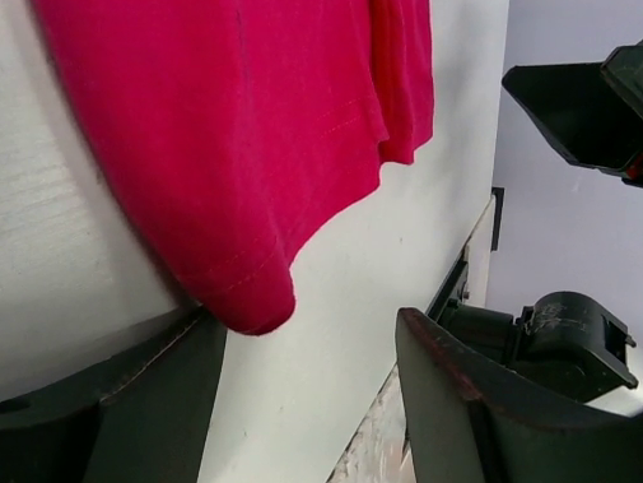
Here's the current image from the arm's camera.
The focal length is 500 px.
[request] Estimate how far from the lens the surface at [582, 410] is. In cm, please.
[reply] 7.2
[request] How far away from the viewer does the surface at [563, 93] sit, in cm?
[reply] 30.7
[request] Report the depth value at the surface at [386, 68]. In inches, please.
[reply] 8.6
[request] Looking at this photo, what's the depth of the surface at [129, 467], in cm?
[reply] 8.0
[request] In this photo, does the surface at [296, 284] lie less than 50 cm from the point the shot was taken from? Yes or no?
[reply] Yes
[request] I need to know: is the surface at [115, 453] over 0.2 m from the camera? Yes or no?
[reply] No
